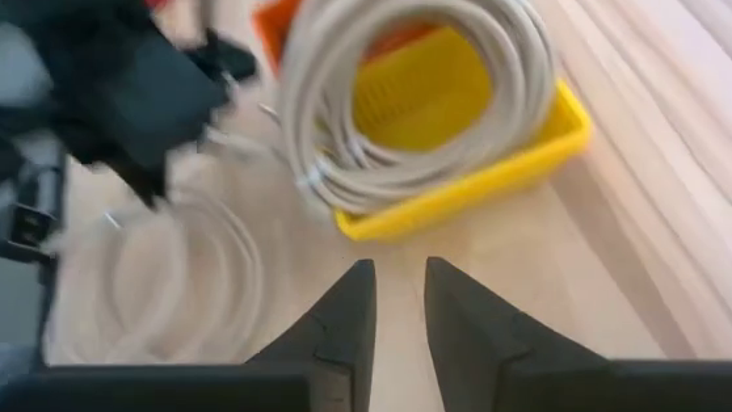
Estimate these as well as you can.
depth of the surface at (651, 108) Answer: Around 296 millimeters.
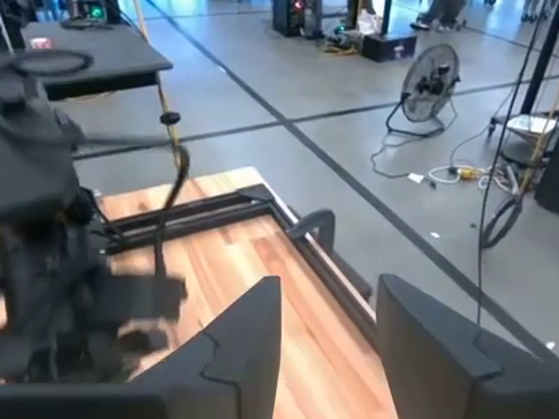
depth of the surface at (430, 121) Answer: Around 3262 millimeters.
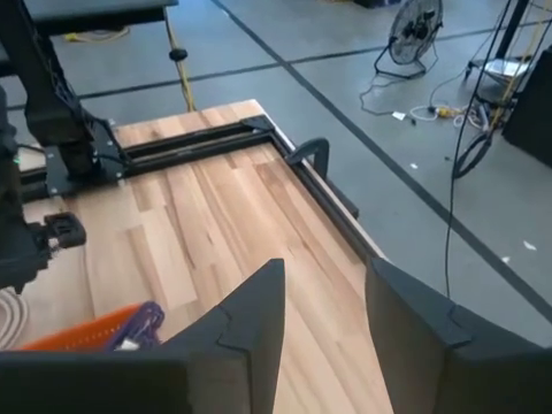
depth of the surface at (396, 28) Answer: Around 2776 millimeters.
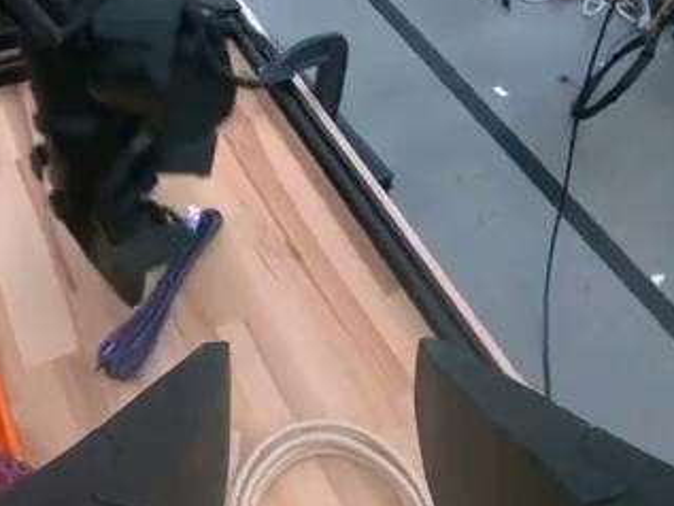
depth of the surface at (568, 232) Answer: Around 1808 millimeters.
